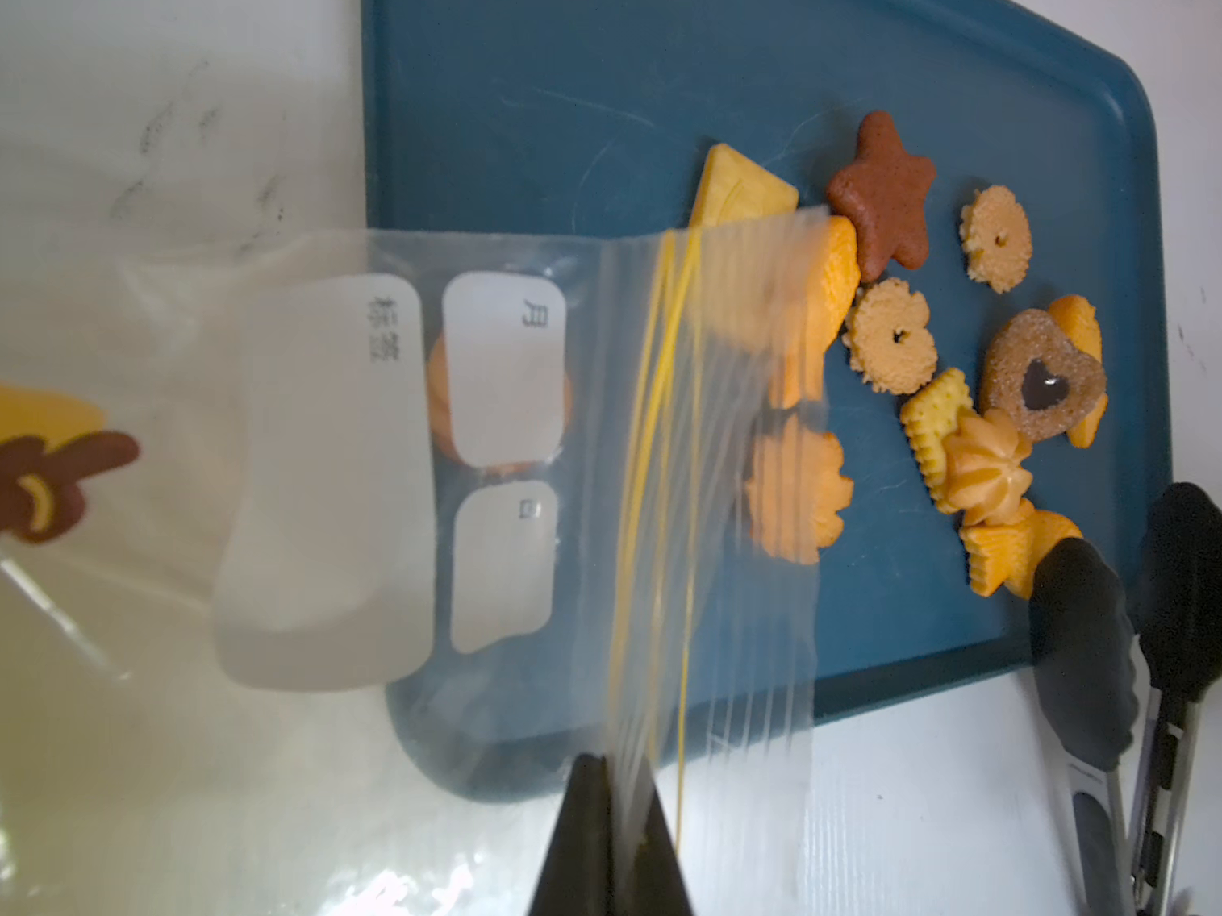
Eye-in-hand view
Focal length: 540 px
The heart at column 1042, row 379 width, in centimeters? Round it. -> That'd be about 5cm.
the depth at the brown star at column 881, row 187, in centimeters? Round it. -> Maybe 19cm.
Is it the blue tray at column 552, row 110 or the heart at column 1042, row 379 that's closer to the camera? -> The blue tray is closer to the camera.
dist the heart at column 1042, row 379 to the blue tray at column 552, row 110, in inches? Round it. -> Best guess: 8in.
